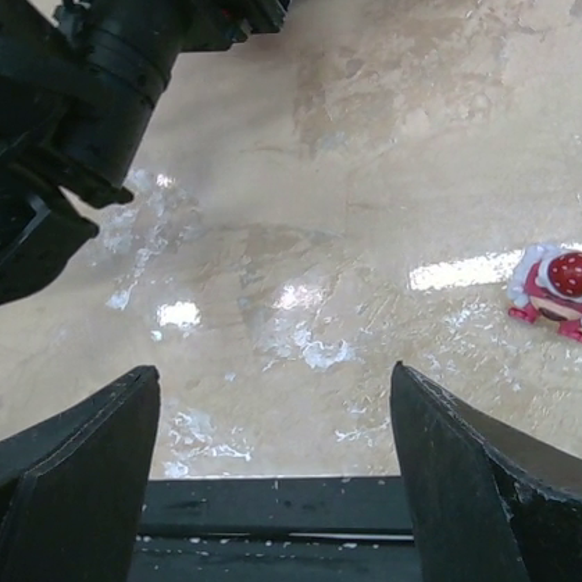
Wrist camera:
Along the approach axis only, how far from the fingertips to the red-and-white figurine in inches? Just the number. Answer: 3.5
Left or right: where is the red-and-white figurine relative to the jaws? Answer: right
